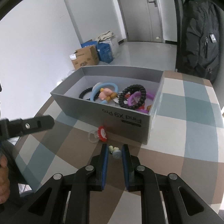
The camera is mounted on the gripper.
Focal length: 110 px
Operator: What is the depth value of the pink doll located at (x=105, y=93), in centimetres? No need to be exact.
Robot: 20
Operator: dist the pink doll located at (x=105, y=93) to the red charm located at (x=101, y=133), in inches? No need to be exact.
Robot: 3
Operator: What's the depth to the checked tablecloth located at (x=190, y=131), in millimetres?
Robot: 129
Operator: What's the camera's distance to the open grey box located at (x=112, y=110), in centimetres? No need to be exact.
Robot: 12
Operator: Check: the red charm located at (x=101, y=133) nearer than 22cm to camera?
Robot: Yes.
